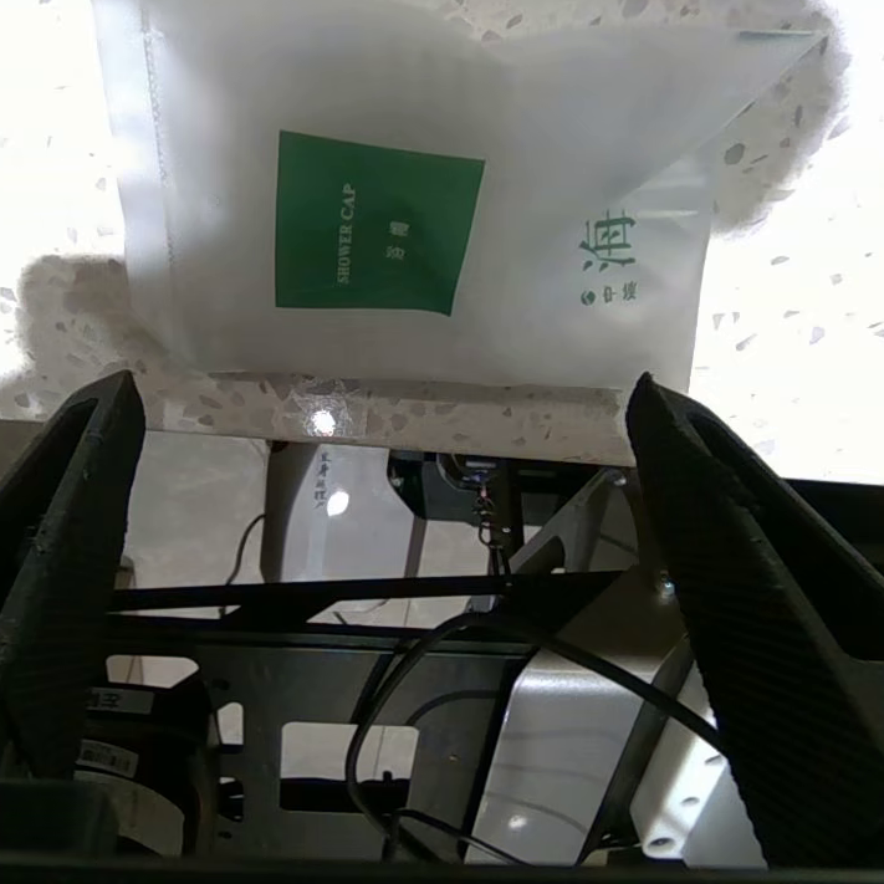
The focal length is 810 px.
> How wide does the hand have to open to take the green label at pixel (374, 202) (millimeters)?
31 mm.
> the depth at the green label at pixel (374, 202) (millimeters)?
126 mm.
